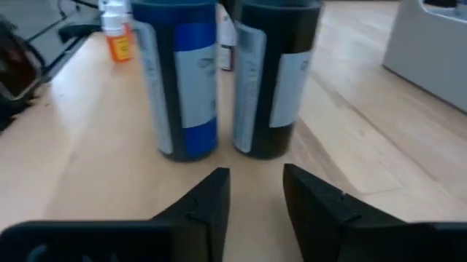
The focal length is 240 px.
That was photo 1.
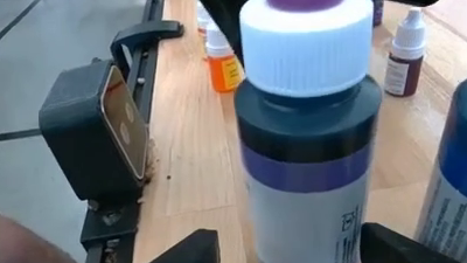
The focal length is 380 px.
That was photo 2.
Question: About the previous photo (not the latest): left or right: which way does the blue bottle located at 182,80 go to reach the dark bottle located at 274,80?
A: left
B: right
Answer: B

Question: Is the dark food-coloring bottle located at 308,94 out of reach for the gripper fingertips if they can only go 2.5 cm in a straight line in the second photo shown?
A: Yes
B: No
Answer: A

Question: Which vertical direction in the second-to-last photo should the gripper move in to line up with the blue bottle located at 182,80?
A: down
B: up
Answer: B

